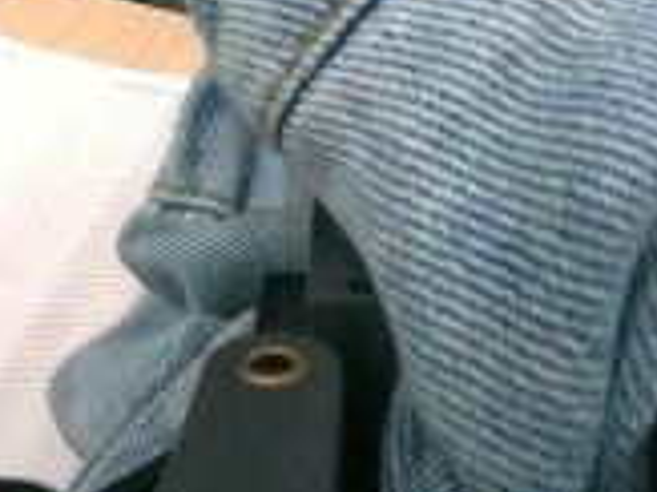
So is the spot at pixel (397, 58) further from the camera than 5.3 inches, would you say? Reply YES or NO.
NO.

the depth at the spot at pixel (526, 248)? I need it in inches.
It's 2.6 inches away.

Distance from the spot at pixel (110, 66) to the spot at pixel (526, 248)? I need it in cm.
Approximately 65.6 centimetres.

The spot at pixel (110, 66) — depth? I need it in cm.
Its depth is about 68.1 centimetres.

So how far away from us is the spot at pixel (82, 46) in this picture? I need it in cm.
I'd estimate 69.4 centimetres.

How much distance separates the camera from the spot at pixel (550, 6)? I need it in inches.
The camera is 2.6 inches from the spot at pixel (550, 6).

